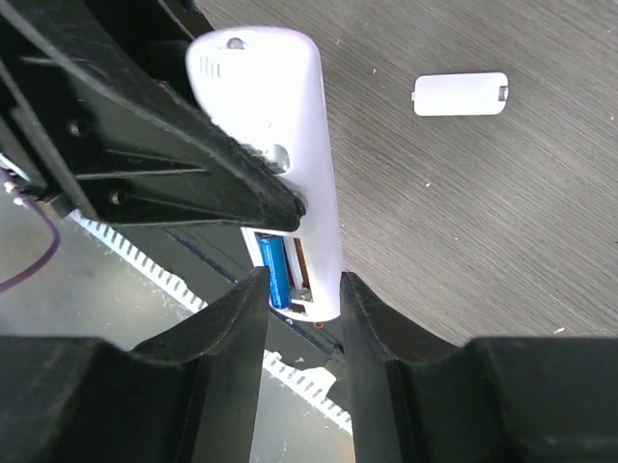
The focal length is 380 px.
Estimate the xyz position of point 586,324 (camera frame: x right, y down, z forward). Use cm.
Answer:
(21.5, 7.3, 29.2)

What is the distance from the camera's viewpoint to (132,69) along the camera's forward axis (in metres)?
0.114

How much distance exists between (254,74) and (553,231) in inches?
10.27

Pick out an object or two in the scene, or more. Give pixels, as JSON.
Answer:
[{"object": "blue battery", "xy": [272, 271]}]

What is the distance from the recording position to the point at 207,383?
6.2cm

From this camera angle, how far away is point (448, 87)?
0.264 meters

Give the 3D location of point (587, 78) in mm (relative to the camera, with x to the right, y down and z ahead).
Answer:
(179, -98, 241)

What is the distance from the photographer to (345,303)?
0.129 m

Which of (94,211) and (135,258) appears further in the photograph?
(135,258)

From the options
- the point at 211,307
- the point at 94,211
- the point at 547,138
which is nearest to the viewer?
the point at 211,307

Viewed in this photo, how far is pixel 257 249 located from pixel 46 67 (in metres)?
0.097

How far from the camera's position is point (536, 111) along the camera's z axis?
25.5 cm

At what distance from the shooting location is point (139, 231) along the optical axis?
39.2cm

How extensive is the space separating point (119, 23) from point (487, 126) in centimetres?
23.6

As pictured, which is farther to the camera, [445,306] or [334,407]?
[334,407]

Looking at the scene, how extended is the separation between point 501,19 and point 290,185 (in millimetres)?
211

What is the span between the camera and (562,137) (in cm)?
25.6

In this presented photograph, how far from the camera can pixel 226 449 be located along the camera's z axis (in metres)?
0.081
